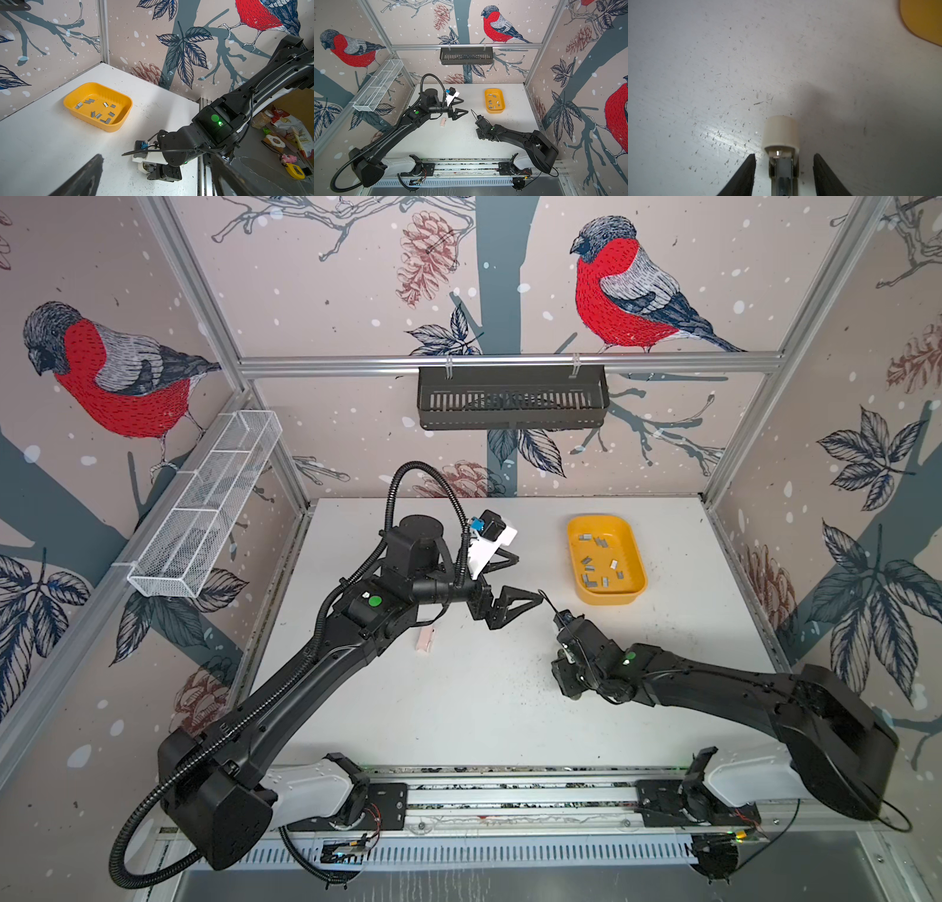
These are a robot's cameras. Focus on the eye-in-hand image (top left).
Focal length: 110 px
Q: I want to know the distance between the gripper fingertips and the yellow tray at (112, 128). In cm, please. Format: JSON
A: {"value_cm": 36.1}
